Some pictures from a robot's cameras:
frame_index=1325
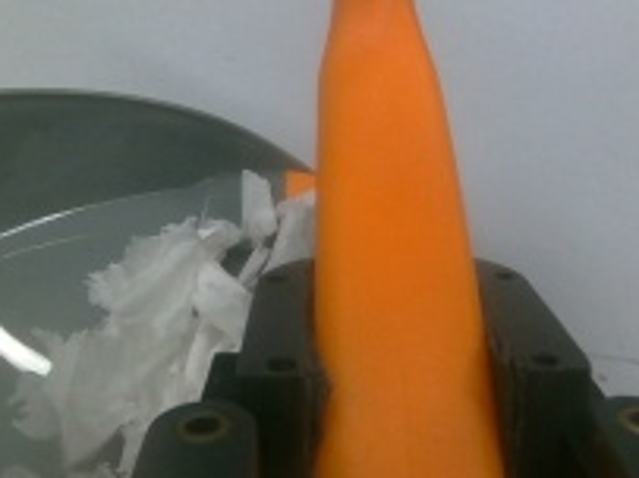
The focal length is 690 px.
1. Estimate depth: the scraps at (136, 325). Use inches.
6.2 inches
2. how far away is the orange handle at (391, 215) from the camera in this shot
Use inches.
4.5 inches
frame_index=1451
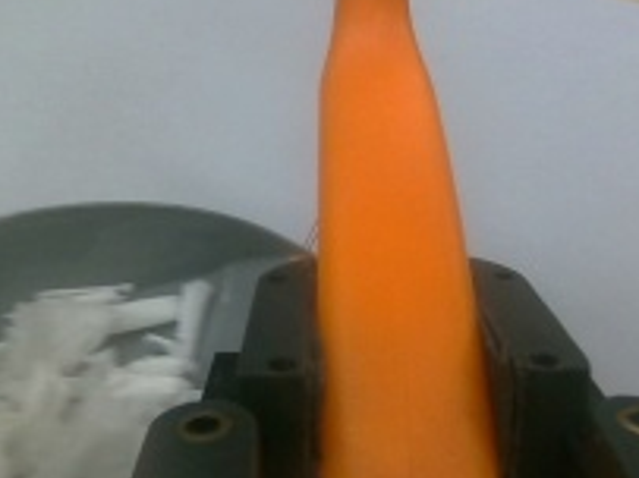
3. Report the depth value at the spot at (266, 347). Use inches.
3.3 inches
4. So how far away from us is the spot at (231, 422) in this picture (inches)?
2.8 inches
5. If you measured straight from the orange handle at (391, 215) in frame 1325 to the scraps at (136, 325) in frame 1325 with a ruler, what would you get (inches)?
2.9 inches
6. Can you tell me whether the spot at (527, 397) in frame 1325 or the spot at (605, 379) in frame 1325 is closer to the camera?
the spot at (527, 397) in frame 1325
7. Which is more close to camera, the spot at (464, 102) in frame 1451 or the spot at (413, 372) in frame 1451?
the spot at (413, 372) in frame 1451
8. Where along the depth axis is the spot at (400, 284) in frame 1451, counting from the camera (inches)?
3.9 inches
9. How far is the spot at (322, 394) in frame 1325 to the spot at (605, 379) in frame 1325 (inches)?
4.1 inches
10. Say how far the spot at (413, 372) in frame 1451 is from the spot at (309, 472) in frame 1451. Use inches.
0.7 inches
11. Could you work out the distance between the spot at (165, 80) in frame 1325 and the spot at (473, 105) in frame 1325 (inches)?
4.0 inches
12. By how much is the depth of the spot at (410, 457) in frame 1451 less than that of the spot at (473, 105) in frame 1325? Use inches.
5.7 inches
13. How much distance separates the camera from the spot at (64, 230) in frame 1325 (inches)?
7.1 inches
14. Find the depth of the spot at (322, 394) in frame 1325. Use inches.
3.3 inches
